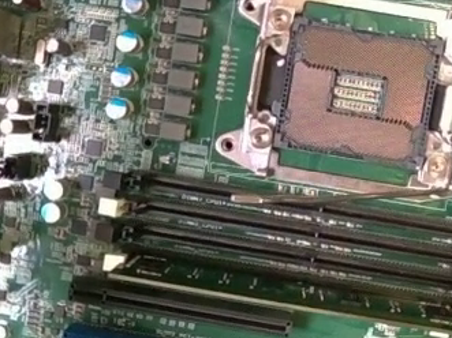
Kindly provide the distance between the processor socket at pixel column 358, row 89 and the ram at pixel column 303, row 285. 80 millimeters.
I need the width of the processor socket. 57 millimeters.
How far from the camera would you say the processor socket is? 214 millimeters.
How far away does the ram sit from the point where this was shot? 210 millimeters.
